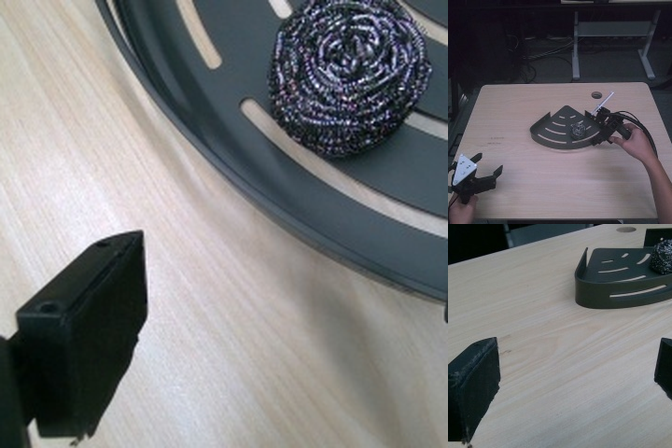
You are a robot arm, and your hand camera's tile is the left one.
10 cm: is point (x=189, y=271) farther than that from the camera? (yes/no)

Yes

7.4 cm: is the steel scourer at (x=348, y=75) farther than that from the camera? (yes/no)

Yes

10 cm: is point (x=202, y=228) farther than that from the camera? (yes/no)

Yes

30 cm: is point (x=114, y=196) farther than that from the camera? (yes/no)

No

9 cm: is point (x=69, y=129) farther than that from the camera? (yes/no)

Yes

